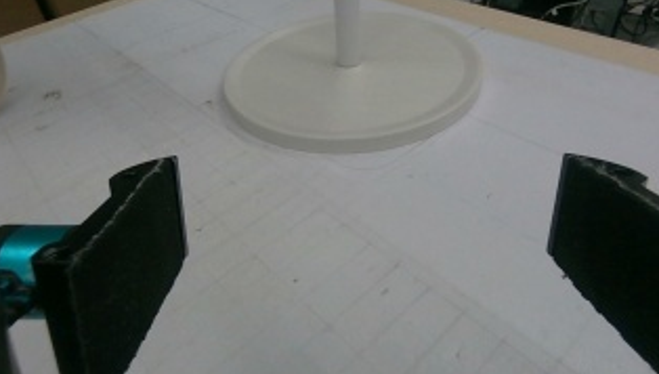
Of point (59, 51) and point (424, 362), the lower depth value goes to point (424, 362).
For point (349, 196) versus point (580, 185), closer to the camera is point (580, 185).
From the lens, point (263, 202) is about 0.273m away.
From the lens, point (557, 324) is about 0.202m away.
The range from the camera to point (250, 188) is 0.283m.
